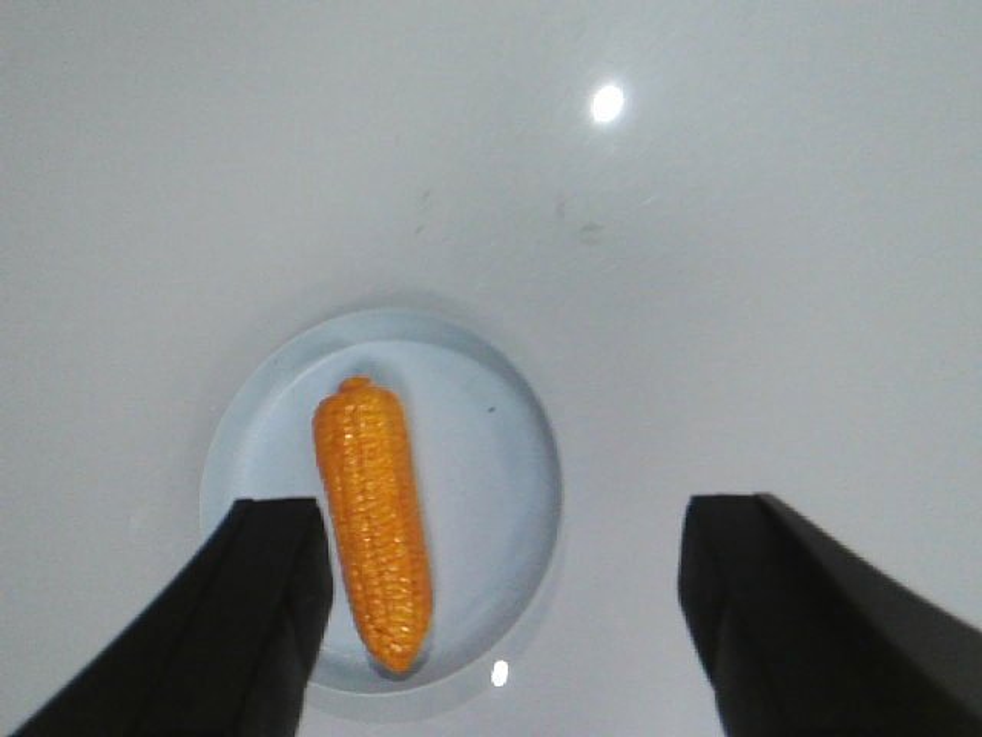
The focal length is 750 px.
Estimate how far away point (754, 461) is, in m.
0.365
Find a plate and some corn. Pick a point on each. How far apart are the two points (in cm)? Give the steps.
Plate: at (485, 461), depth ≈ 38.0 cm
Corn: at (359, 423), depth ≈ 35.0 cm
Gap in the image plane ≈ 6.2 cm
Depth gap = 38.0 − 35.0 = 3.0 cm
Total distance = √(gap in the image plane² + depth gap²) = √(6.2² + 3.0²) = 6.9 cm
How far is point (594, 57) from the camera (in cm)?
40.6
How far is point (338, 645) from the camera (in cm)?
37.1
